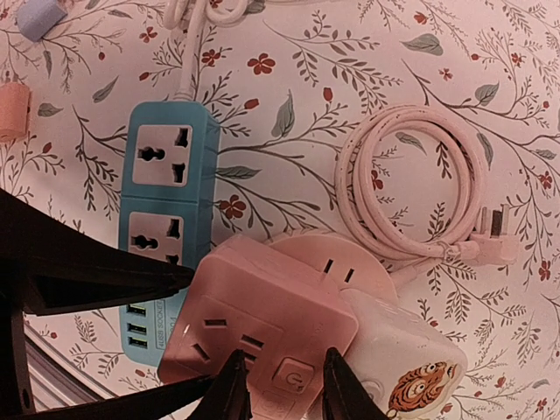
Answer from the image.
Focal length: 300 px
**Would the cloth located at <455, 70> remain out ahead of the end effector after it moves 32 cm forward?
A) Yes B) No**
B

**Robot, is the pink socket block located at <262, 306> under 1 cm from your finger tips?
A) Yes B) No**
B

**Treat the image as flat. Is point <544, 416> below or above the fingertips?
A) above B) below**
B

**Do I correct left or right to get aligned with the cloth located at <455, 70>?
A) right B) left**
A

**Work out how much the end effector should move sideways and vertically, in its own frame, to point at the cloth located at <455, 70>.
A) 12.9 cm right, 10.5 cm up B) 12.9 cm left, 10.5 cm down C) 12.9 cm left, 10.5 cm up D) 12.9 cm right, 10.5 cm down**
A

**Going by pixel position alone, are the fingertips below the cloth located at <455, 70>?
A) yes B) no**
A

